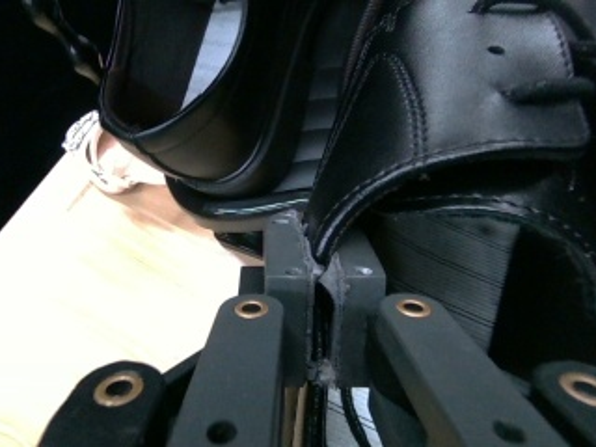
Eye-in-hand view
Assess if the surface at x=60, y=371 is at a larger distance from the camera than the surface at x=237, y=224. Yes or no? Yes
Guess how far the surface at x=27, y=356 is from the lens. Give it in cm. Approximately 36.3 cm
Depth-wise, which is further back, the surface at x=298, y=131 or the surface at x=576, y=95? The surface at x=298, y=131
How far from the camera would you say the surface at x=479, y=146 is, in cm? Approximately 8.1 cm
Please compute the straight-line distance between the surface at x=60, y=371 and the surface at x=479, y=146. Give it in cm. Approximately 39.1 cm
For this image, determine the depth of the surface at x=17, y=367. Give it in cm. Approximately 35.9 cm
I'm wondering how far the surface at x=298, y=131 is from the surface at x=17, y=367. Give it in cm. Approximately 34.3 cm
